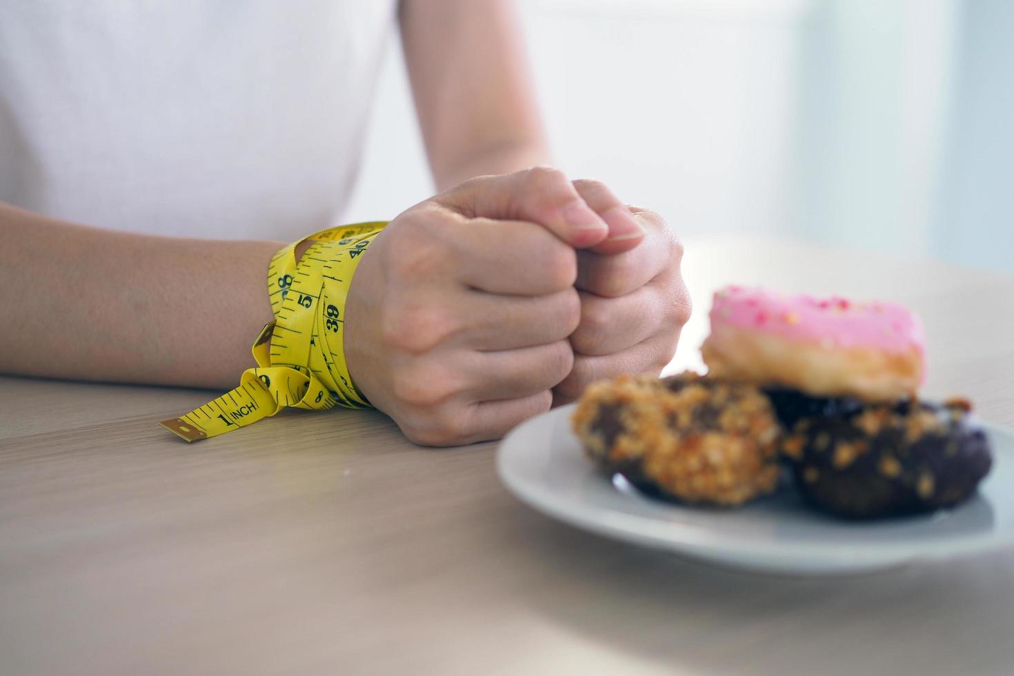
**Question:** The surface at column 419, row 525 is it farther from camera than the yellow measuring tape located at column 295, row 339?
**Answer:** no

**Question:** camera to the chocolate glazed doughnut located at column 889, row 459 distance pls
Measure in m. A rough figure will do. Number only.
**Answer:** 0.40

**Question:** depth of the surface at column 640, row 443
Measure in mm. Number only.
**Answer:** 409

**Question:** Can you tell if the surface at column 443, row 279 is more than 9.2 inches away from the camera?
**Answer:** yes

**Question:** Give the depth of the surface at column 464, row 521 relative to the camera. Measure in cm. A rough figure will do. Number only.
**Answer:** 45

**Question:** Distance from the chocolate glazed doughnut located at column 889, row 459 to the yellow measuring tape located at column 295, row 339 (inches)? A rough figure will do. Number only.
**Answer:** 10

